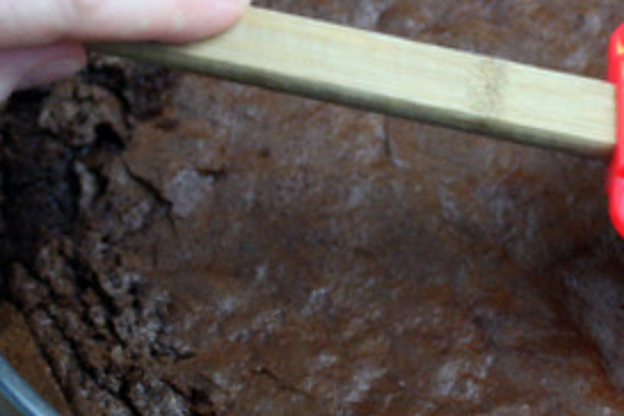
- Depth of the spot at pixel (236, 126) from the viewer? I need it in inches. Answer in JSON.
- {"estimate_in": 17.5}
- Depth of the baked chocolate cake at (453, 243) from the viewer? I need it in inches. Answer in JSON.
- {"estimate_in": 16.8}
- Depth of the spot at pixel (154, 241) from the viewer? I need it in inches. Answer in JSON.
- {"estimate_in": 17.0}
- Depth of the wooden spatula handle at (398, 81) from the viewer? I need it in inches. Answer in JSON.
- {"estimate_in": 15.3}
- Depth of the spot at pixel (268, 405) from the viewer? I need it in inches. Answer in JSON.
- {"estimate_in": 16.1}
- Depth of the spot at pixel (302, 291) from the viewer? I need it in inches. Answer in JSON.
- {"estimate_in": 16.6}
